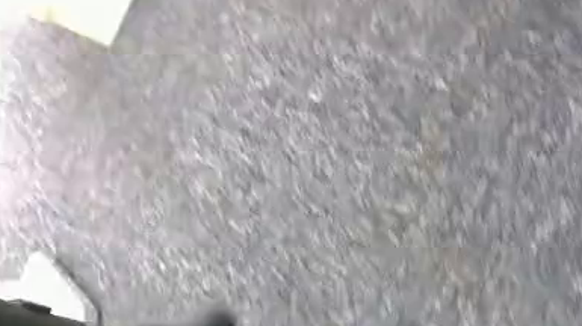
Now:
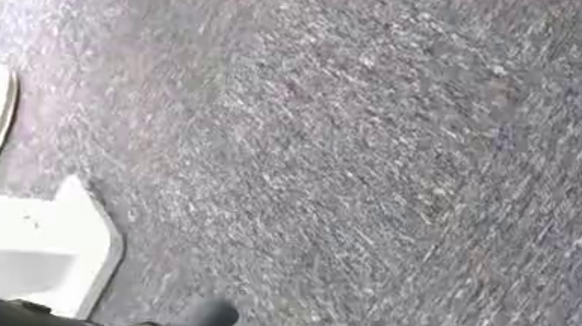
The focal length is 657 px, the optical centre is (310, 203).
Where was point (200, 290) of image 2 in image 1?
out of view
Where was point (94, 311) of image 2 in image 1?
out of view
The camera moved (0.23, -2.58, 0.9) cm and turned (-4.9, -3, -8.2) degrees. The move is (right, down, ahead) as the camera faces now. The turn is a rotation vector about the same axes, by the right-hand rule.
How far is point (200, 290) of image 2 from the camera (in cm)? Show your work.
Same point in image 1: out of view, so can't triangulate
Depth by eye ≈ 91.7 cm
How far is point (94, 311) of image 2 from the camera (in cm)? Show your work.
Same point in image 1: out of view, so can't triangulate
Depth by eye ≈ 108.2 cm
